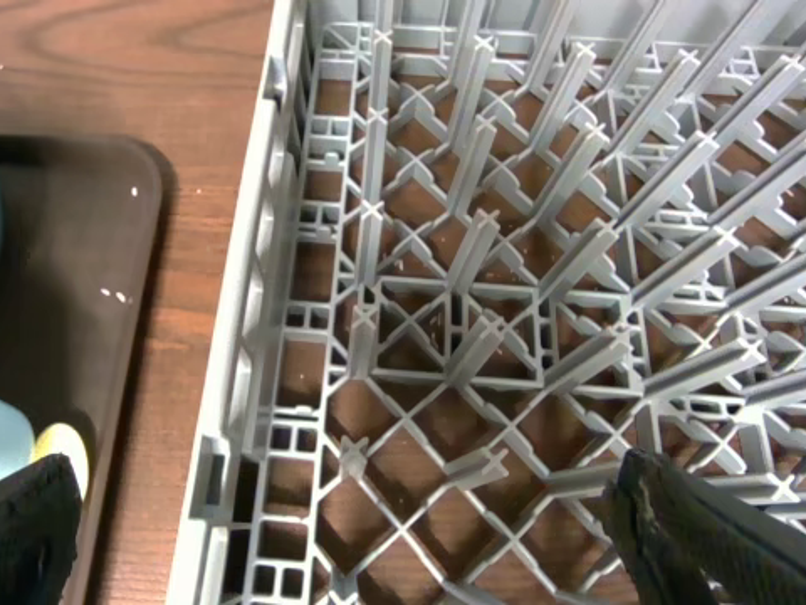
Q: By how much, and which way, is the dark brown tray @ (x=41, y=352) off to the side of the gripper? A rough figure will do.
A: 7 inches left
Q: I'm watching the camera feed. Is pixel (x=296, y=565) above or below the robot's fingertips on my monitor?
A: below
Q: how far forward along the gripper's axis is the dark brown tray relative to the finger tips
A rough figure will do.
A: 8 inches
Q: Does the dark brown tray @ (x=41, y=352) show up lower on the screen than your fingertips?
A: no
